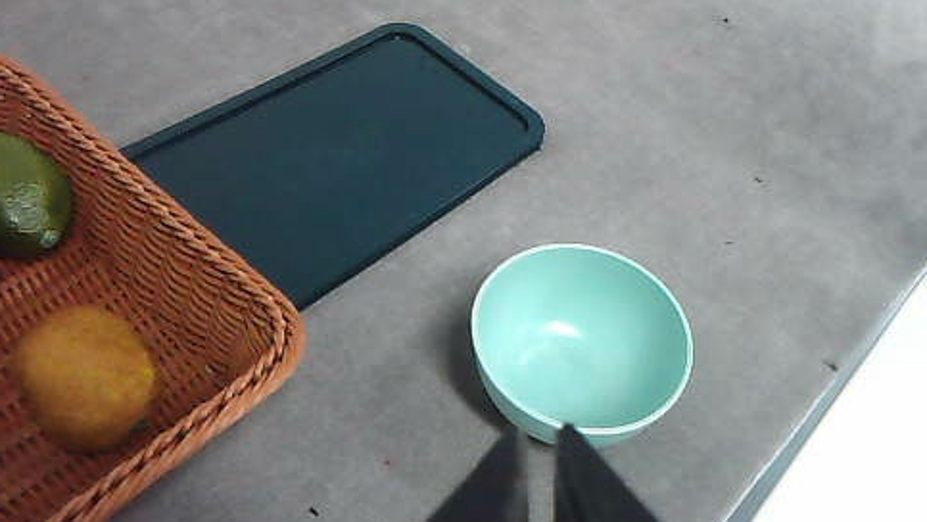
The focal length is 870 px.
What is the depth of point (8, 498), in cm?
39.9
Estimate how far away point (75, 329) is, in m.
0.406
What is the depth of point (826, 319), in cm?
57.0
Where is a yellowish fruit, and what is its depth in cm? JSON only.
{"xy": [87, 375], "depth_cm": 39.5}
